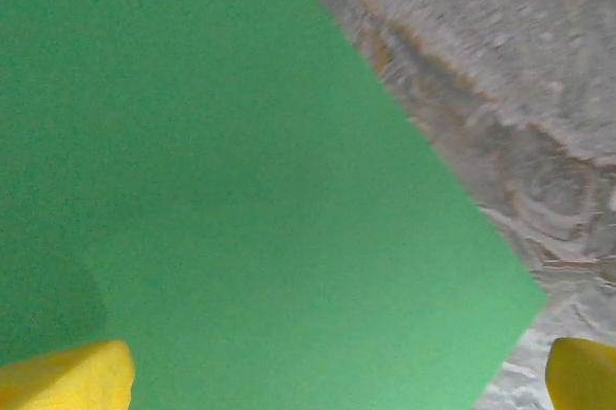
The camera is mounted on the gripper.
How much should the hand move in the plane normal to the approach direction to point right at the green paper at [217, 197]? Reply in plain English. To line the gripper up with the green paper at [217, 197] in its own frame, it should move 3.2 cm to the left and 2.6 cm up.
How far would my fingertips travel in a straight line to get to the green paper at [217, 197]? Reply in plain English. From the fingertips, the distance to the green paper comes to 5.3 cm.
